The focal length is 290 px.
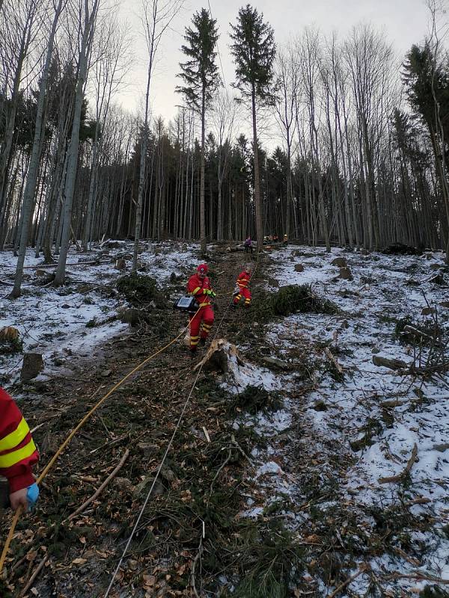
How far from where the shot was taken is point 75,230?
27.6m

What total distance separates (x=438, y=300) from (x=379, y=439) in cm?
743

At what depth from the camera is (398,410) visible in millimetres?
4062

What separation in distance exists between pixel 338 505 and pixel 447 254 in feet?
48.1

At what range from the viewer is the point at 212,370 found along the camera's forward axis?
5.43m

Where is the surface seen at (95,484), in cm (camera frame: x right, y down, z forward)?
(-136, 196, 301)

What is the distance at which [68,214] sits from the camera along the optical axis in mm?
10523

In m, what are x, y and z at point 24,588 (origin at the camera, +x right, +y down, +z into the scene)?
(-1.43, 2.07, 2.04)

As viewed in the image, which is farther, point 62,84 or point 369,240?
point 369,240

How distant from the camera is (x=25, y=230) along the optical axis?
971 cm

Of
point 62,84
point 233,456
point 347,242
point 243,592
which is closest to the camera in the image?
point 243,592

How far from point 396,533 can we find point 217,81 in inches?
839

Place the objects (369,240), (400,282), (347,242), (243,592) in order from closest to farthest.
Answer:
1. (243,592)
2. (400,282)
3. (369,240)
4. (347,242)

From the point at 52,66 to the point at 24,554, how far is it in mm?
17989

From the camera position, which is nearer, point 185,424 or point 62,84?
point 185,424

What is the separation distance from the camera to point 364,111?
18344 mm

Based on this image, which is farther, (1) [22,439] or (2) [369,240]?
(2) [369,240]

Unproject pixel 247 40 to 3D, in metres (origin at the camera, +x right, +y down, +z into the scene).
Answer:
(1.40, -15.89, 17.55)

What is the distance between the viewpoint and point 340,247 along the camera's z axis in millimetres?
23688

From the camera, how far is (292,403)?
4504 mm

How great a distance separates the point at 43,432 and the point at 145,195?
108 ft

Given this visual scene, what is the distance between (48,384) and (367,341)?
21.3ft

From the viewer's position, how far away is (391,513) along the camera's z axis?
102 inches
